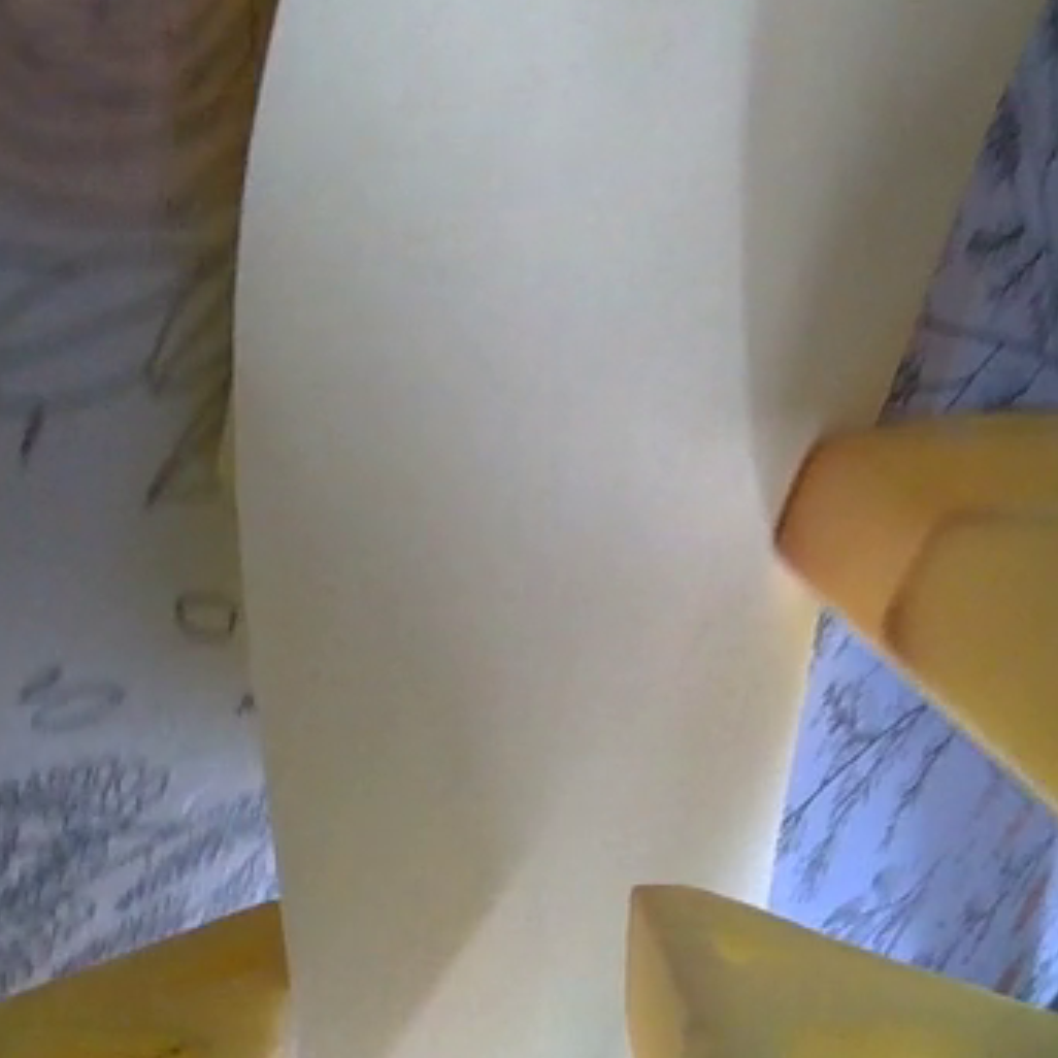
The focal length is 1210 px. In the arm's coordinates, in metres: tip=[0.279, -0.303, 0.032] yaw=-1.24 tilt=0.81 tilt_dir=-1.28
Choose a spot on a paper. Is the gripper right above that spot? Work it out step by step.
Paper: at (641, 60)
Spot straight below the gripper: (381, 874)
Gap right in the image ≈ 0.028 m
Gap up in the image ≈ 0.062 m
Image right, in the arm's axes = (cos(yaw), sin(yaw)) = (cos(-1.24), sin(-1.24)) = (0.325, -0.946)
Image up, in the arm's axes = (-sin(yaw), cos(yaw)) = (0.946, 0.325)
Move = gap right × image right + gap up × image up = 0.028 × (0.325, -0.946) + 0.062 × (0.946, 0.325) = (0.068, -0.006) m
Target = tip + move = (0.279, -0.303) + (0.068, -0.006) = (0.347, -0.309) m
Length of the move = √(0.068² + (-0.006)²) = 0.068 m
Lined up (within 0.02 m)? 0.068 ≥ 0.02, so no
